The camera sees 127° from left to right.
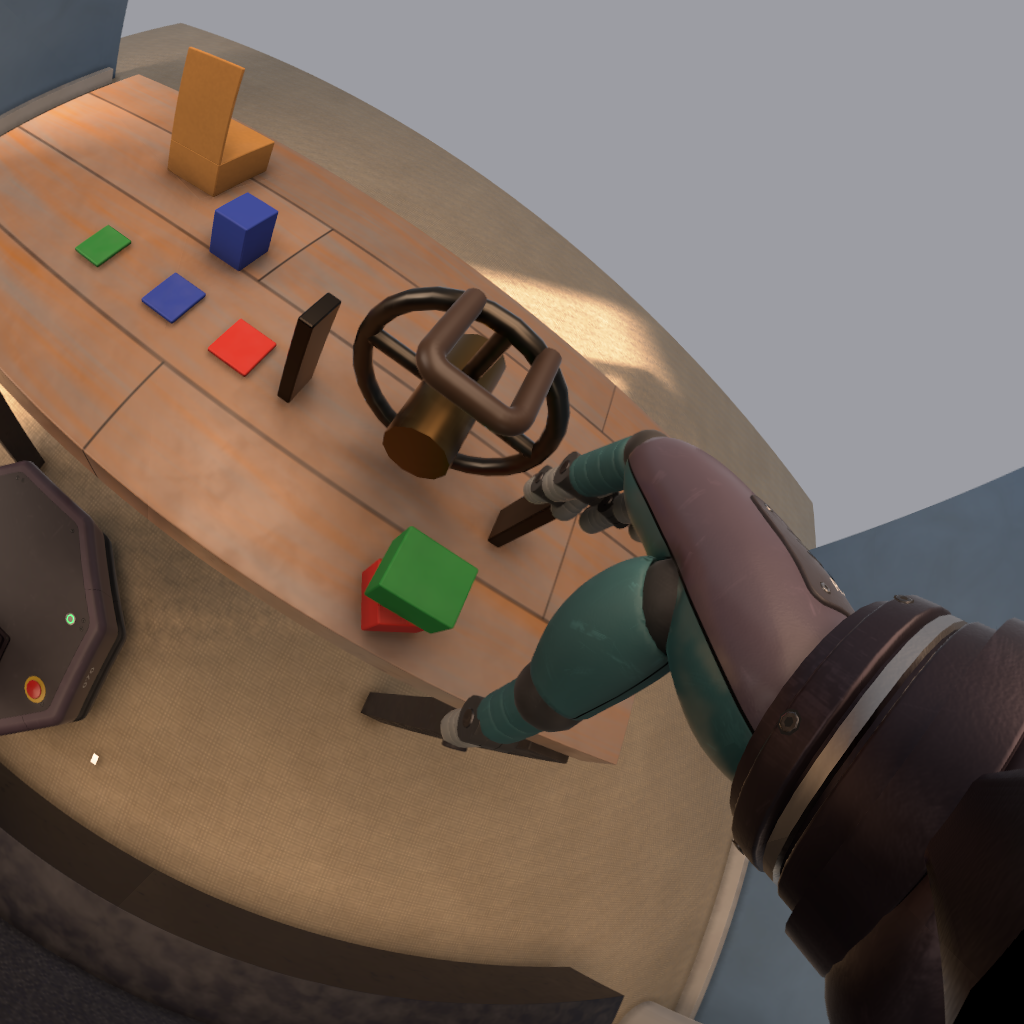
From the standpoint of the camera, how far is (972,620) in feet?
4.015

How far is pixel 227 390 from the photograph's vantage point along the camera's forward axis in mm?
350

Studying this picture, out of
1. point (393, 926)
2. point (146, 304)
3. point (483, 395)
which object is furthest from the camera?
point (393, 926)

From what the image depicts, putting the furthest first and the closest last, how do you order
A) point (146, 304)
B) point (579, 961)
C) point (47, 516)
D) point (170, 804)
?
1. point (579, 961)
2. point (170, 804)
3. point (47, 516)
4. point (146, 304)

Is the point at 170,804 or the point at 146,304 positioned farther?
the point at 170,804

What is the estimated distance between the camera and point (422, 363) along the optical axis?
221 millimetres

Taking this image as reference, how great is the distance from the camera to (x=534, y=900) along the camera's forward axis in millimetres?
1052

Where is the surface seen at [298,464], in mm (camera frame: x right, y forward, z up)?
(-185, 370, 41)

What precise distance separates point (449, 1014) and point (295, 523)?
109.0 cm

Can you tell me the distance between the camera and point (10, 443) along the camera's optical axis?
56.2cm

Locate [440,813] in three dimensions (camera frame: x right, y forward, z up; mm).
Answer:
(-188, 1029, -792)

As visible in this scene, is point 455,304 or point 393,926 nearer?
point 455,304

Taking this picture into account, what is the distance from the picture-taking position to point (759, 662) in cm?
6.7

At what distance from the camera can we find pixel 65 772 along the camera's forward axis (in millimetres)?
559

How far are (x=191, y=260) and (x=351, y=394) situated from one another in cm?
24.6

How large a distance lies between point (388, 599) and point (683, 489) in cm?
24.4

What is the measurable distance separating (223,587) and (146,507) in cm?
77.3

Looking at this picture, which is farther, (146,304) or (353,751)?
(353,751)

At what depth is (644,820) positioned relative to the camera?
1.363m

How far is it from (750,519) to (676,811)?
1.880m

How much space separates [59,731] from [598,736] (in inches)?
44.47

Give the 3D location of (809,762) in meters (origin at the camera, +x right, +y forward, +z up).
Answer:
(0.042, 0.050, -0.036)

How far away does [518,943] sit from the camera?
96.5cm
